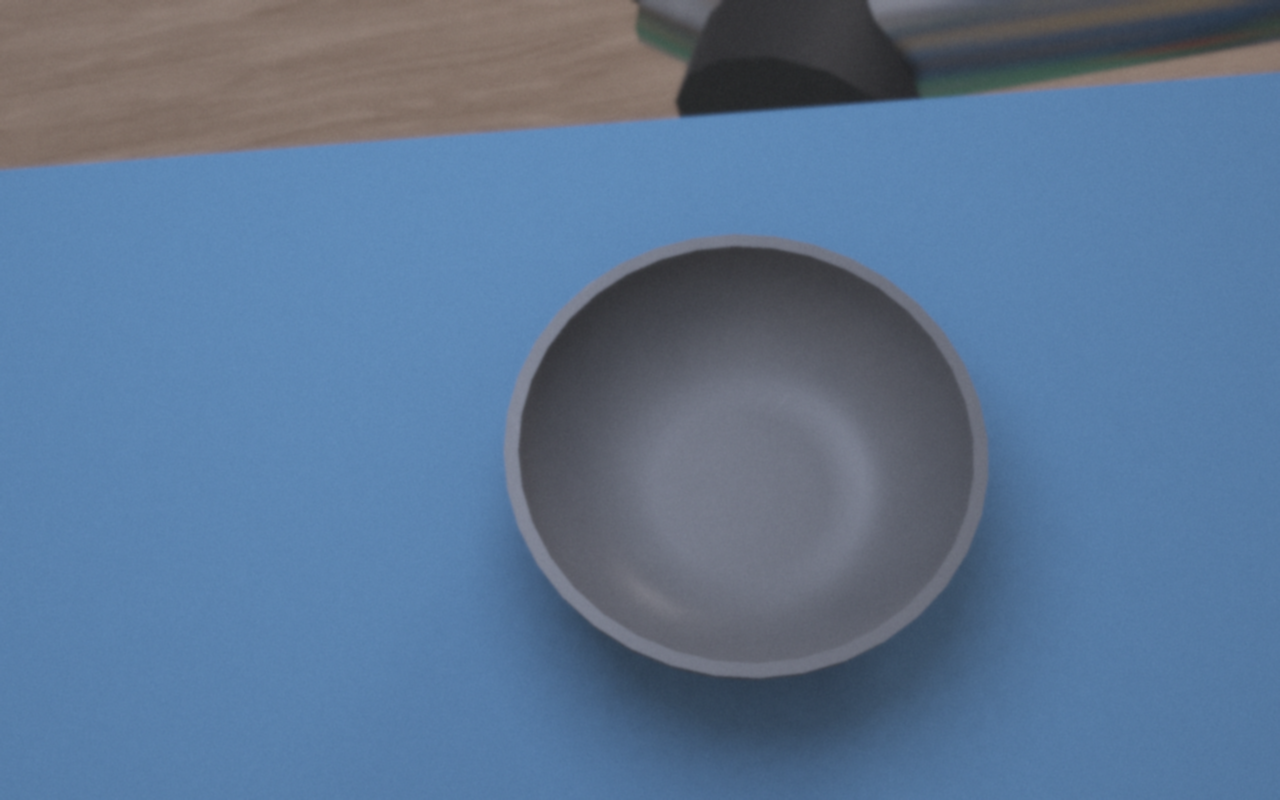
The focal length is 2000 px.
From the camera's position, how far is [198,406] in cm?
45.5

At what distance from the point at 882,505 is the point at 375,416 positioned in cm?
11.6

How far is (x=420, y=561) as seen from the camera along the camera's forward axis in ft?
1.440

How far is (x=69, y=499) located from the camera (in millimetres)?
445

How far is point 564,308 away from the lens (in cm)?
43.3

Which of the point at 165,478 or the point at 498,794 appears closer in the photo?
the point at 498,794

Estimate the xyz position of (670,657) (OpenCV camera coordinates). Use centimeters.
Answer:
(0.6, 5.2, 40.0)

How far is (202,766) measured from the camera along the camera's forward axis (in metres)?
0.419

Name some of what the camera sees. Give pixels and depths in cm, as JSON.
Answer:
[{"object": "bowl", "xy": [746, 456], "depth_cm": 44.6}]

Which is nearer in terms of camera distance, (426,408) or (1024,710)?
(1024,710)

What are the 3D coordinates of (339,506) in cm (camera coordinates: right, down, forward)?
(-6.7, 2.4, 44.4)

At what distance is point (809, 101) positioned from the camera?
2.632 ft

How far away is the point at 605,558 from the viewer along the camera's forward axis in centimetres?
43.1

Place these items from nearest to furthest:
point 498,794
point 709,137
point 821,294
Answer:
point 498,794
point 821,294
point 709,137

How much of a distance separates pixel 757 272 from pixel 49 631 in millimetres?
173

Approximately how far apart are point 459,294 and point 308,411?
0.147 feet

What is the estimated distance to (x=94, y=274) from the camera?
469 millimetres

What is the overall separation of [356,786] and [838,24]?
0.458 meters
